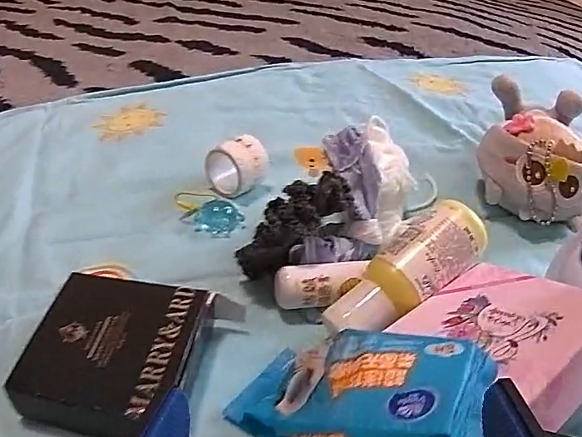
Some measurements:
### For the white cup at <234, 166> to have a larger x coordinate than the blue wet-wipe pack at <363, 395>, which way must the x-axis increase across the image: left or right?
Left

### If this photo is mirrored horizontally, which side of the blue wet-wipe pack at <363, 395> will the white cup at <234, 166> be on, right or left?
Right

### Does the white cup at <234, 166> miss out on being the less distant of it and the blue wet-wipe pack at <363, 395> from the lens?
Yes

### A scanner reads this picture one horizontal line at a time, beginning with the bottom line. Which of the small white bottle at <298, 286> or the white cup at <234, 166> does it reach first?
The small white bottle

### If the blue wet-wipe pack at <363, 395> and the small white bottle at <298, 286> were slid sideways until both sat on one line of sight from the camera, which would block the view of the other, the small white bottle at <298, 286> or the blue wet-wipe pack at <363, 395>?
The blue wet-wipe pack

